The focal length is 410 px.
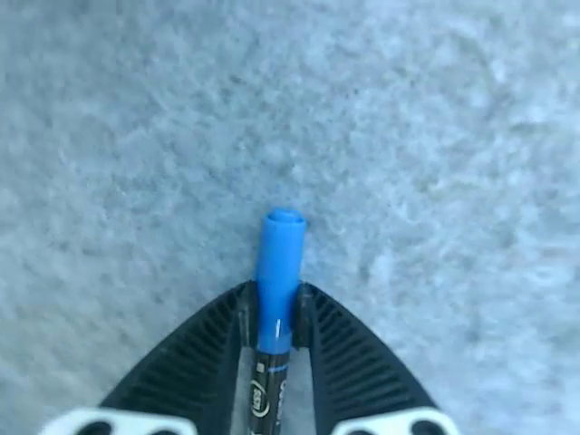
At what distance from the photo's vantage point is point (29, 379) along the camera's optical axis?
5.69 inches

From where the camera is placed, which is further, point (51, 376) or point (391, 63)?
point (51, 376)

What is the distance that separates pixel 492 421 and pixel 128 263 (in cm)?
12.3

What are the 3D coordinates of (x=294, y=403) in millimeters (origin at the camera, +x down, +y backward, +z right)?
(58, -129, -2)

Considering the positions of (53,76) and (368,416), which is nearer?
(368,416)

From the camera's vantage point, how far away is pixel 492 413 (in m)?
0.12

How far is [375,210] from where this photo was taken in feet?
0.39

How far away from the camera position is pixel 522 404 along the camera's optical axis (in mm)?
123

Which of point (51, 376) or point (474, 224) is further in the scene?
point (51, 376)

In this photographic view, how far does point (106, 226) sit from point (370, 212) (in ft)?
0.27

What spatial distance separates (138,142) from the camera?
0.397ft

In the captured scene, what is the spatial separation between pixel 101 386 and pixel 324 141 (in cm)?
11.3

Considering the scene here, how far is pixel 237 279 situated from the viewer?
128 millimetres

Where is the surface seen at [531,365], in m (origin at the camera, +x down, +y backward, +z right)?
(0.044, -0.121, 0.068)

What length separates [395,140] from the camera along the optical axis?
0.371 ft

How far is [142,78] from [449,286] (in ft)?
0.35

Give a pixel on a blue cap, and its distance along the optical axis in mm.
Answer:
(279,246), 114 mm

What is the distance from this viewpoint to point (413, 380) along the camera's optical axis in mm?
88
